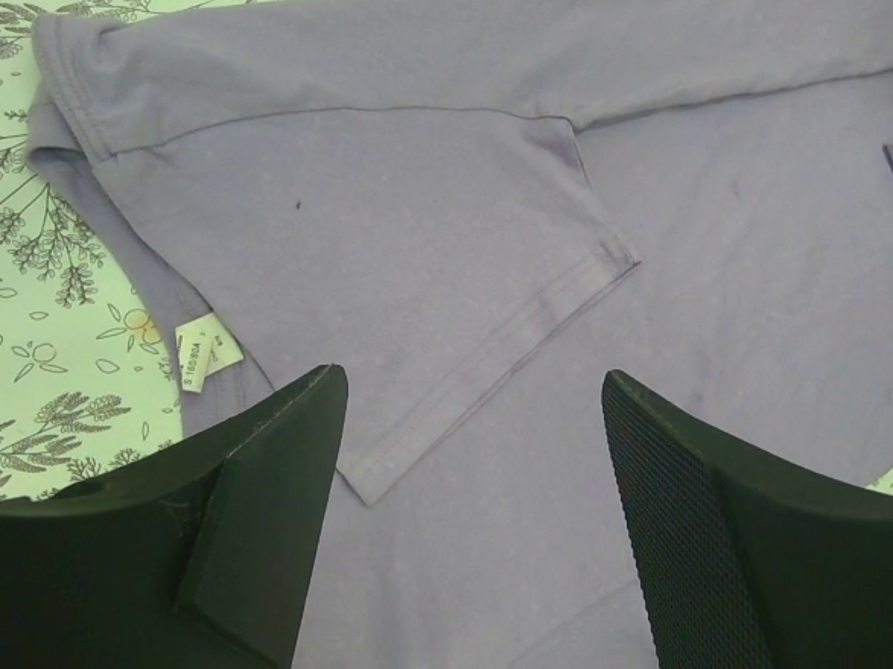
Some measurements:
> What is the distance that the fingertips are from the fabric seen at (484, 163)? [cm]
18.6
